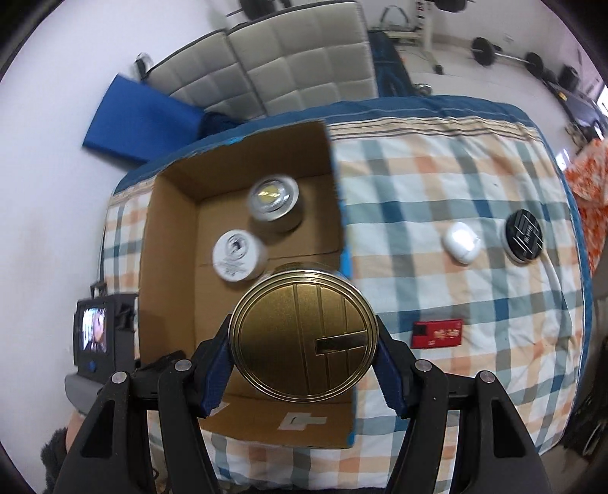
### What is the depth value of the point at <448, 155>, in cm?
28.5 centimetres

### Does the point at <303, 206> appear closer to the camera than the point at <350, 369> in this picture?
nope

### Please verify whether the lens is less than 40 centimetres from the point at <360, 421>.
yep

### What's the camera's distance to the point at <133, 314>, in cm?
18.3 centimetres

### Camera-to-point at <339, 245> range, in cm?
30.7 centimetres

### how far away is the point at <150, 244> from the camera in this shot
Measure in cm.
27.0 centimetres

